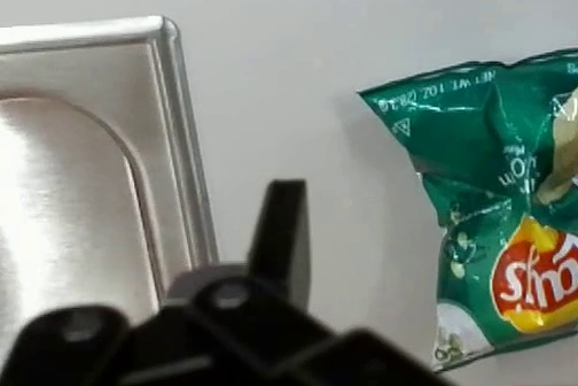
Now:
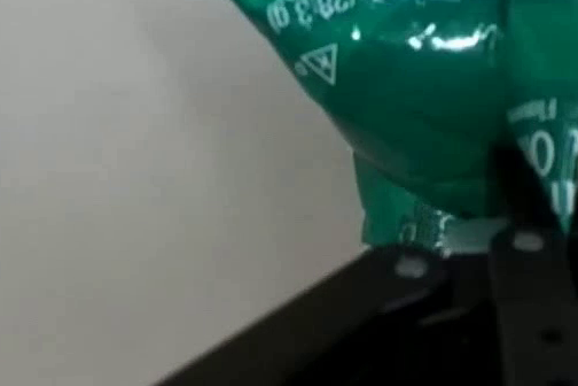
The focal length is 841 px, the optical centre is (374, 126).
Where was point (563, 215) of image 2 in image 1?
on the gripper
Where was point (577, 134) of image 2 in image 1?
moved
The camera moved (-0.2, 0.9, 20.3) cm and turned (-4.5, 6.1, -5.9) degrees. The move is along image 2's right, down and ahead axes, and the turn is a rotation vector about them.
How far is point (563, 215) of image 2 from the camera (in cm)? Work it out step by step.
Match in image 1: it moves with the camera, so can't triangulate
Depth: about 13.5 cm
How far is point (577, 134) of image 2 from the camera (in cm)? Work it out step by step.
Match in image 1: it moved, so can't triangulate
Depth: about 13.9 cm
